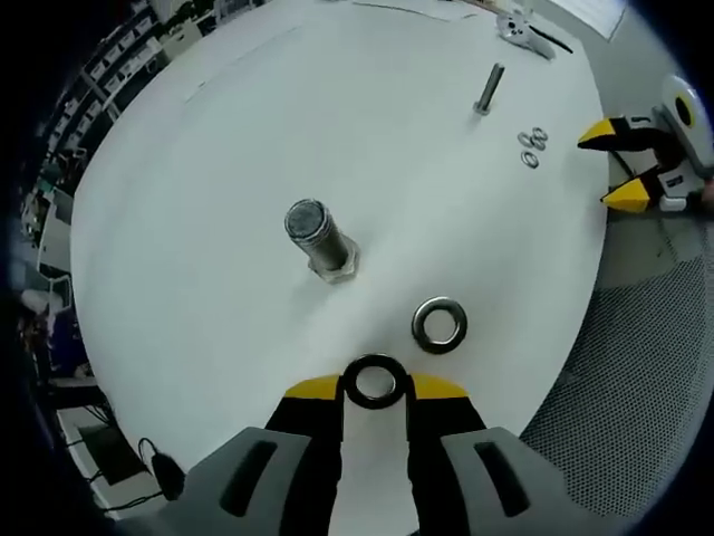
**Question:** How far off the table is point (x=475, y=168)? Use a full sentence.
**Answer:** Point (x=475, y=168) is 0 mm above the table.

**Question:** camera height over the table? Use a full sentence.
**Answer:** The lens's height over the table is 151 mm.

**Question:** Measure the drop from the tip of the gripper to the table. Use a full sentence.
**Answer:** The tool tip's height over the table is 20 mm.

